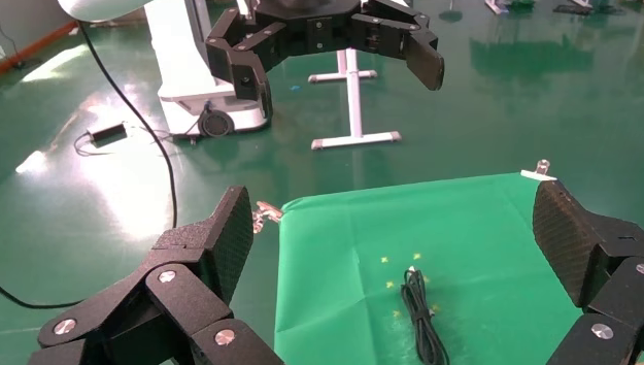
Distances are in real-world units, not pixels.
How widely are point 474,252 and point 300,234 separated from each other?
33.1 centimetres

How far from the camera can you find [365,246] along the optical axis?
83.9 centimetres

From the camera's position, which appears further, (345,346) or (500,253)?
(500,253)

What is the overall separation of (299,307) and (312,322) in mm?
38

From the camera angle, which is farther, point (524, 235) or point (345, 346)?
point (524, 235)

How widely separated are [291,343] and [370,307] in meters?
0.135

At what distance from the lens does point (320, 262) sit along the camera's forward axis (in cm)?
81.6

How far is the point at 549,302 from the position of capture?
2.233 ft

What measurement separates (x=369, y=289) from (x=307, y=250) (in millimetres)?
151

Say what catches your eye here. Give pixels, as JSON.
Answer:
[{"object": "black data cable", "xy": [424, 326]}]

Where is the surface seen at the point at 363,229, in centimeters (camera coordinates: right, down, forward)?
(8.2, 9.2, 88.0)

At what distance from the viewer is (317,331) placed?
0.693 meters

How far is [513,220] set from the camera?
33.95 inches

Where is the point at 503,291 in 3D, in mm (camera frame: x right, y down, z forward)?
(299, 179, 717)

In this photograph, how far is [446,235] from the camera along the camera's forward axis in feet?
2.768

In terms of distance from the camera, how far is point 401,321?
2.272 feet

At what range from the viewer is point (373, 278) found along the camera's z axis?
0.772 metres
